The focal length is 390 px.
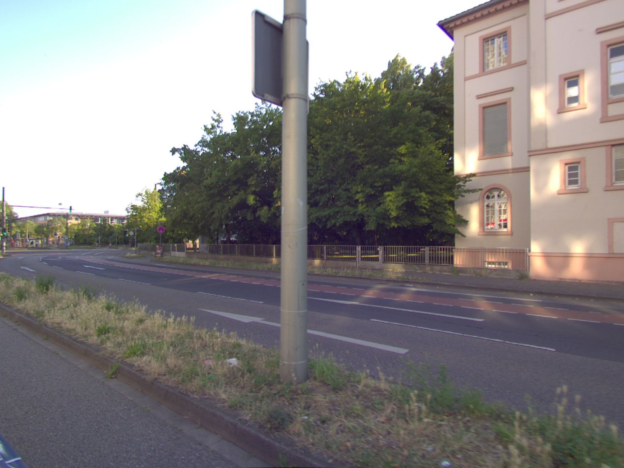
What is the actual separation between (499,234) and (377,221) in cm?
588

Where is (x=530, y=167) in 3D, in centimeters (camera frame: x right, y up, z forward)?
(830, 244, 1528)

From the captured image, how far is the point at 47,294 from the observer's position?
27.3 ft

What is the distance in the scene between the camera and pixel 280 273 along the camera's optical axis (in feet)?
65.6

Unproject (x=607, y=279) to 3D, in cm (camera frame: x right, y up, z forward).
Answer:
(1000, -151, 1379)

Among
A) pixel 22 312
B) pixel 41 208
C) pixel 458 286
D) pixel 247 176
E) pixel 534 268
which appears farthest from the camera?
pixel 41 208

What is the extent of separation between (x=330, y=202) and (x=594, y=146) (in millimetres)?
11588

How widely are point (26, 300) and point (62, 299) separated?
0.86m

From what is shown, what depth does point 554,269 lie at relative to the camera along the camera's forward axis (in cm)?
1477

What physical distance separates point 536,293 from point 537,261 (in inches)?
127

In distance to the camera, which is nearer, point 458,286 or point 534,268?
point 458,286

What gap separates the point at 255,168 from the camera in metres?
23.8

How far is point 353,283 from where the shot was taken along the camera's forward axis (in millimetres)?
15599

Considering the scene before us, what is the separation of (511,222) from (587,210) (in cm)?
503

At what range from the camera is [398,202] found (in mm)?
18419

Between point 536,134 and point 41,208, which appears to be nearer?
point 536,134

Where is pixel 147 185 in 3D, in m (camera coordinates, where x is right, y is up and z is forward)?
(-23.90, 6.79, 55.22)

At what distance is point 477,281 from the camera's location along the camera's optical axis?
14.8m

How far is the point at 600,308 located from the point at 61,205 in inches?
2556

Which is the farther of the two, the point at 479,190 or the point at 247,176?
the point at 247,176

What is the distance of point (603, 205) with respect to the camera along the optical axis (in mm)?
13916

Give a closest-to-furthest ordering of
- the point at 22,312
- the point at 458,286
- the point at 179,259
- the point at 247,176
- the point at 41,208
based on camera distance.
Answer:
the point at 22,312
the point at 458,286
the point at 247,176
the point at 179,259
the point at 41,208

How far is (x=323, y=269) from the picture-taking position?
1922cm
